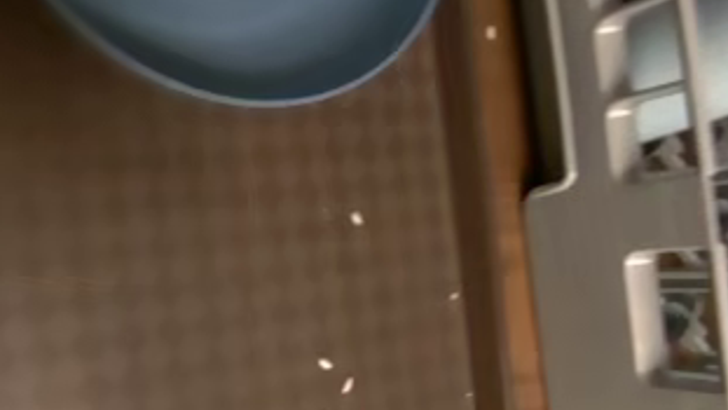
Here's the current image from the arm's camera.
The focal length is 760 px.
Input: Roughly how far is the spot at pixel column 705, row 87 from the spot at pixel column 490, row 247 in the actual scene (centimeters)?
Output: Roughly 12.1 cm in a straight line.
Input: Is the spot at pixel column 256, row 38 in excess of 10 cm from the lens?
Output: Yes
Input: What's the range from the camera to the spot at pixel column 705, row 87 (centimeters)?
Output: It's 37.8 cm away.
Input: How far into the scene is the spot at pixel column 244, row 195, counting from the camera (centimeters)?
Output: That's 33.2 cm.
